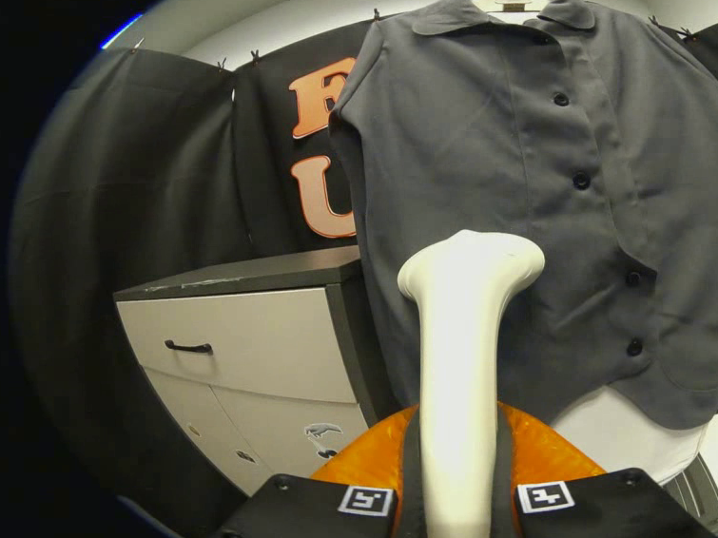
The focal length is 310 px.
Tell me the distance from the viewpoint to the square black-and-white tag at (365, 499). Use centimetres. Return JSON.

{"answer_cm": 6.0}

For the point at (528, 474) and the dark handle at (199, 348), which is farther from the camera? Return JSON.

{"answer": "dark handle at (199, 348)"}

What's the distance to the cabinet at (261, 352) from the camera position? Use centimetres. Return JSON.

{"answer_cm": 38.0}

